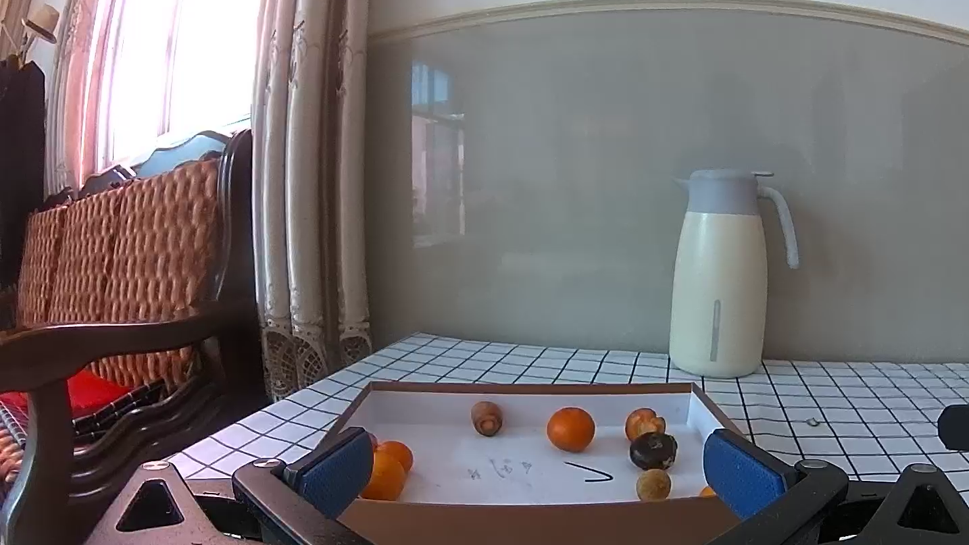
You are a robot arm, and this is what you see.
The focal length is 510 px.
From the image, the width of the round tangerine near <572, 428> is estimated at 4 cm.
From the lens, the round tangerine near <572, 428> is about 44 cm away.
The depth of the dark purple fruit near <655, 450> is 41 cm.
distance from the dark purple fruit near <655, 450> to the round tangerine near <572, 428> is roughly 8 cm
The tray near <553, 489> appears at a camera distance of 39 cm.
